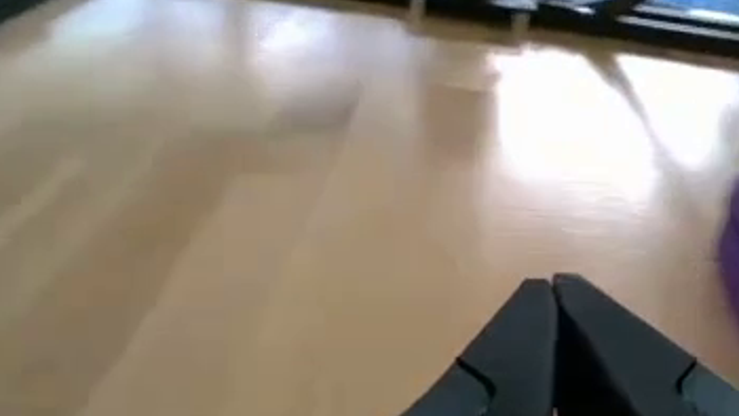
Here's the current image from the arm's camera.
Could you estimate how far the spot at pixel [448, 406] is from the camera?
6.5 cm
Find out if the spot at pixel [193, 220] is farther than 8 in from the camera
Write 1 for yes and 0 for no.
1
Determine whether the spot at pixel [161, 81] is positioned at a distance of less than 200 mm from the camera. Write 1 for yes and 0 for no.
0
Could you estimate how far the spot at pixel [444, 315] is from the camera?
32.8 cm
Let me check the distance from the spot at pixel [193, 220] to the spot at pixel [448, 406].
32.9 cm
